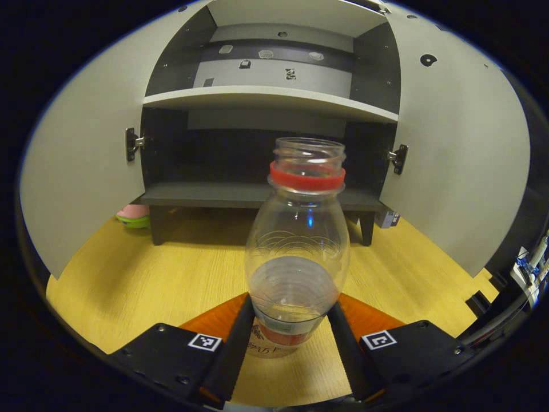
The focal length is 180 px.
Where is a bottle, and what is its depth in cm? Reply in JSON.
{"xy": [298, 245], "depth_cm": 8.7}
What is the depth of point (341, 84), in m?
0.445
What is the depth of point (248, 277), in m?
0.102
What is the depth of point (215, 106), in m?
0.332
